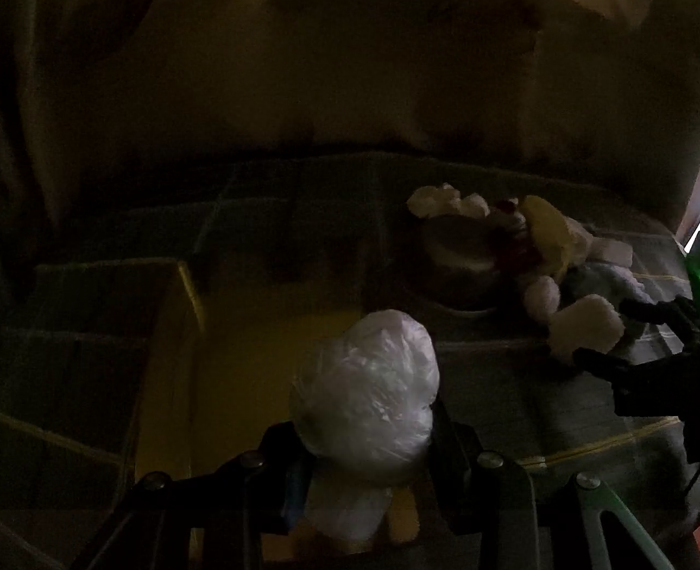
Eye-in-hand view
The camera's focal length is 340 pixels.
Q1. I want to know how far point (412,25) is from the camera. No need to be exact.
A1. around 40 cm

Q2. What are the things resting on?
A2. A dark checked cloth

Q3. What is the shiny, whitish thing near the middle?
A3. It is a crumpled bundle that looks like plastic wrap or a plastic bag.

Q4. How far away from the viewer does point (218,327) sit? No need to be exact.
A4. around 30 cm

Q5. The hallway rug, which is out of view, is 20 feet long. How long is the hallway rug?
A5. 20 feet

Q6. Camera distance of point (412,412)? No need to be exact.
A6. around 10 cm

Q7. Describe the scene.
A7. In a dimly lit view, black gripper jaws hold a shiny, whitish plastic-like bundle over a yellowish area. A dark cloth with pale and yellow lines lies beneath, with a pile of mixed items to the right. Another dark gripper reaches in from the right edge.

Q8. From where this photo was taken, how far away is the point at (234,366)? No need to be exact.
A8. around 27 cm

